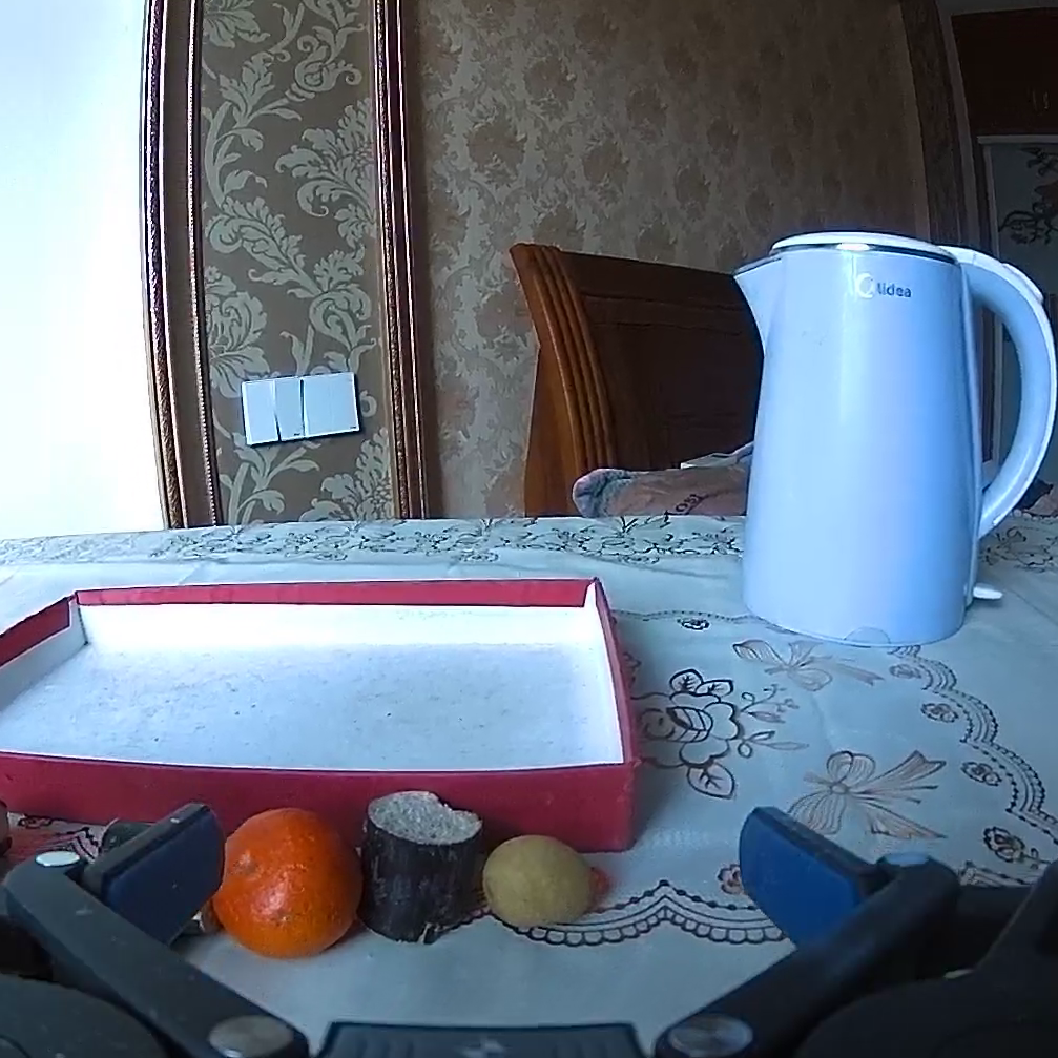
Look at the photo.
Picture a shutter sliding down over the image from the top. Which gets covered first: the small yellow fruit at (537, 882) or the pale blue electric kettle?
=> the pale blue electric kettle
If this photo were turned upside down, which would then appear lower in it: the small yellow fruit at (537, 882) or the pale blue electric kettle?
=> the pale blue electric kettle
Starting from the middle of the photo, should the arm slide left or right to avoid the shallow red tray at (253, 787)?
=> right
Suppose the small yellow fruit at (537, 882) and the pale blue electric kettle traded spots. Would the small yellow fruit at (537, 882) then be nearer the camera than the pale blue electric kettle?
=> no
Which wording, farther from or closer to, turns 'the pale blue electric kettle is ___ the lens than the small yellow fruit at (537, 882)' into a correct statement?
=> farther from
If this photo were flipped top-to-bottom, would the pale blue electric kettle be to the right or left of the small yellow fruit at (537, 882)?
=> right
